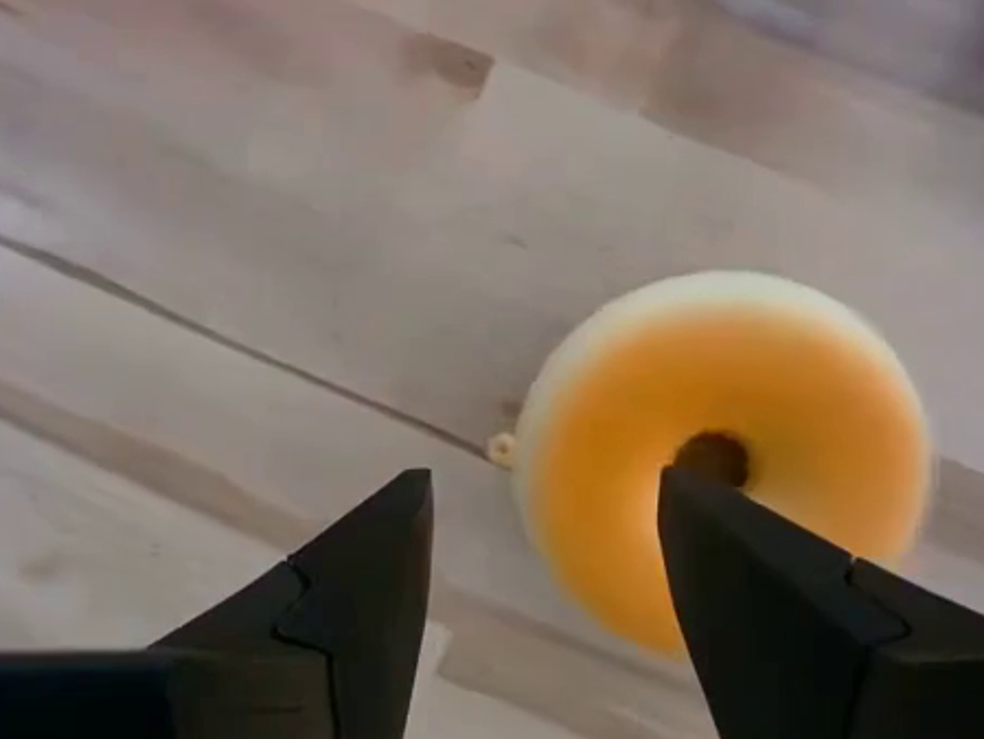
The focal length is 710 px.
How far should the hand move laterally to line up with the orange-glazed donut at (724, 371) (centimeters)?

Right 3.5cm

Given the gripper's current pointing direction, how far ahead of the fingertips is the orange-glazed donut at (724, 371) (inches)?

1.5in

